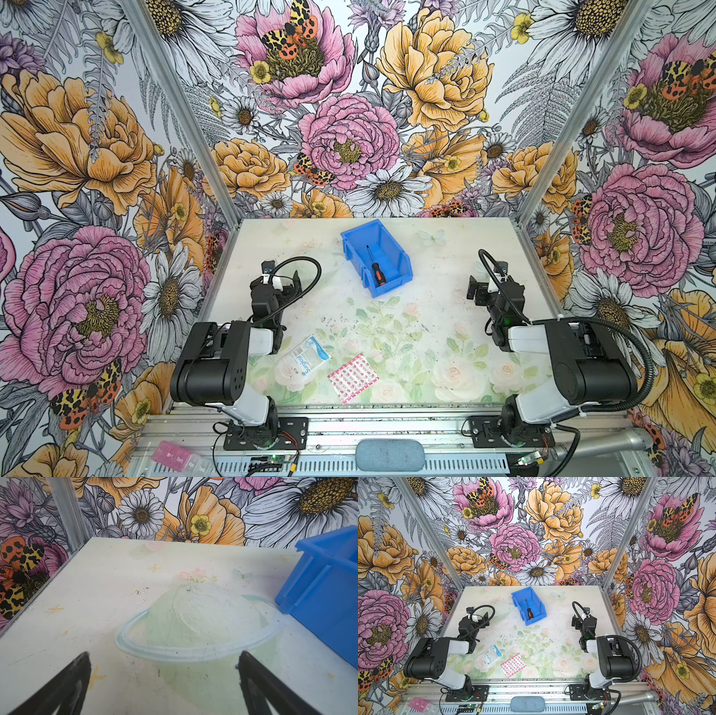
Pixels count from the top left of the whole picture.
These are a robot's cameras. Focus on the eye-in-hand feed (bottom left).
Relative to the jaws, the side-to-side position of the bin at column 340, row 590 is 21.8 centimetres to the right.
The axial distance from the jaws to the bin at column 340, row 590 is 9.6 centimetres.
